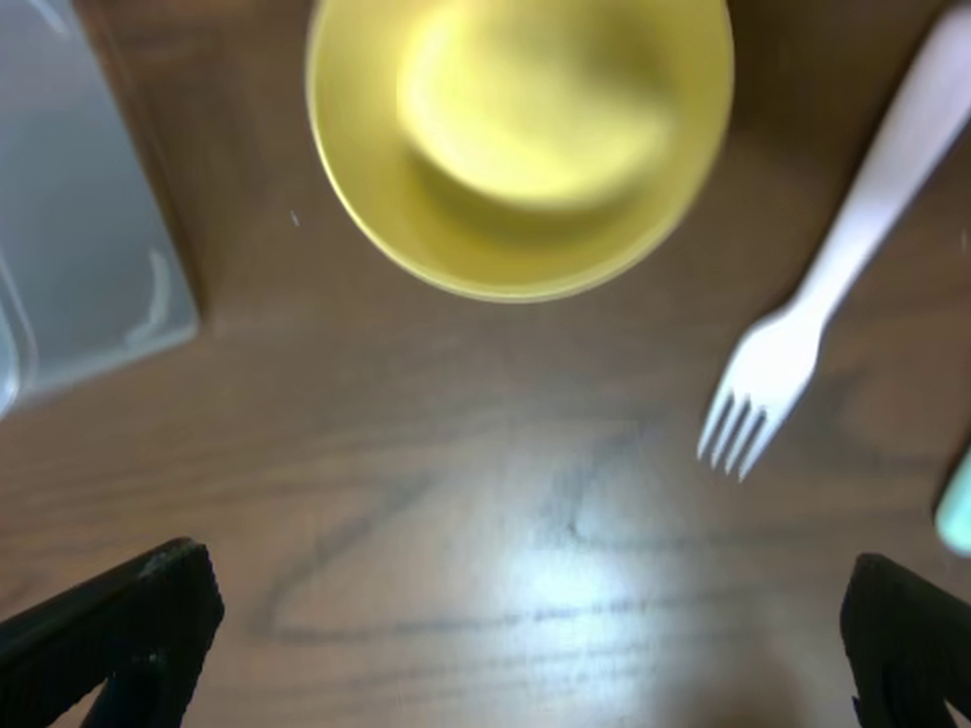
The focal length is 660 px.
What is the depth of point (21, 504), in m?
0.29
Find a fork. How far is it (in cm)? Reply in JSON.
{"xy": [959, 61], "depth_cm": 19.5}
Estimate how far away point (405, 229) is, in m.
0.21
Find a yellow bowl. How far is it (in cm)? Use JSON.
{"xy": [496, 245], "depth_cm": 22.6}
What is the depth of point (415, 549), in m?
0.26
